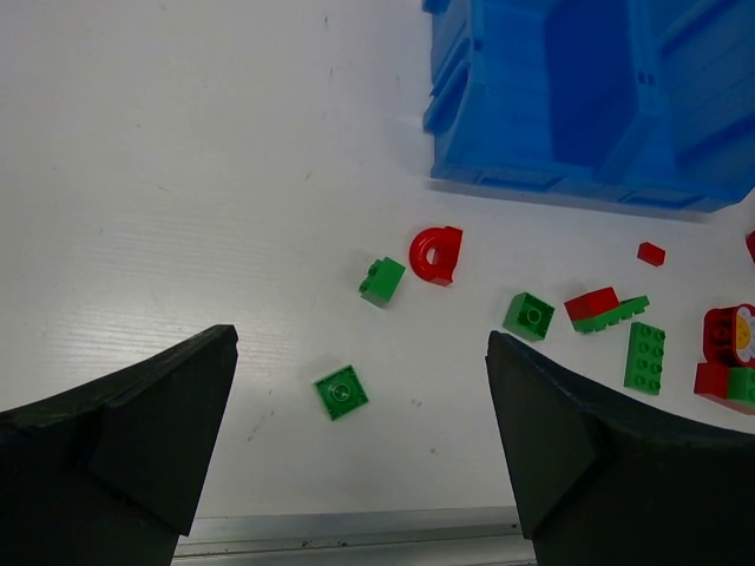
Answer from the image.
Compared with the gripper, is the small green brick @ (531,315) farther left?
(A) Yes
(B) No
Answer: B
the move from the green square @ (342,394) to the small green brick @ (531,315) in camera left/right, up/down, forward/back?
(A) 0.161 m to the right, 0.057 m up, 0.051 m forward
(B) 0.161 m to the right, 0.057 m down, 0.051 m forward
(C) 0.161 m to the left, 0.057 m down, 0.051 m forward
(D) 0.161 m to the left, 0.057 m up, 0.051 m forward
Answer: A
